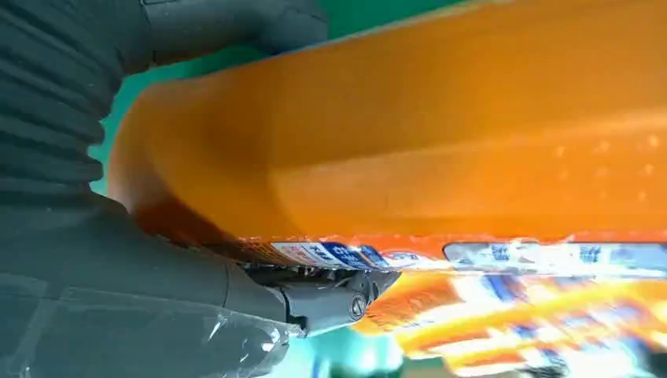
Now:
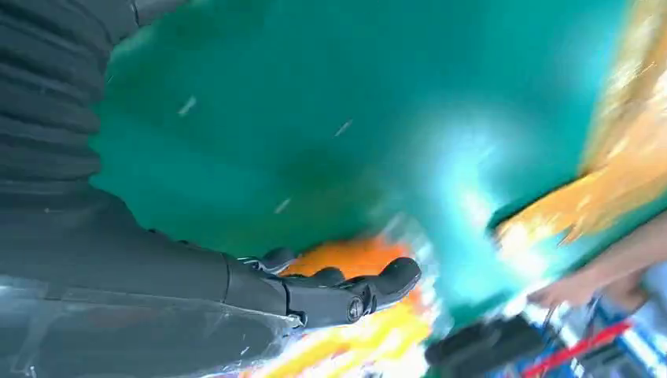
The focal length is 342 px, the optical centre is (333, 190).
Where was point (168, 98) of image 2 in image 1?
out of view
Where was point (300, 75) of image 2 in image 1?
out of view
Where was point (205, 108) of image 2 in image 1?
out of view
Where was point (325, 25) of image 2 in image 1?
out of view
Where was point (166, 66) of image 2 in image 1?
out of view
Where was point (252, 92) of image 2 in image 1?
out of view
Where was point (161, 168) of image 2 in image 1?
out of view
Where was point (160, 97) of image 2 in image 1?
out of view
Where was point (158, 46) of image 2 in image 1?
out of view
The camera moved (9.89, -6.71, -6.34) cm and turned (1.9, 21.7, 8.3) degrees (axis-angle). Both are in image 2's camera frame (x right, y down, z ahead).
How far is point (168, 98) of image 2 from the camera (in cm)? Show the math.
Same point in image 1: out of view, so can't triangulate
Depth by eye ≈ 14.8 cm
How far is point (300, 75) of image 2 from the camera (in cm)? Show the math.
Same point in image 1: out of view, so can't triangulate
Depth by eye ≈ 15.9 cm
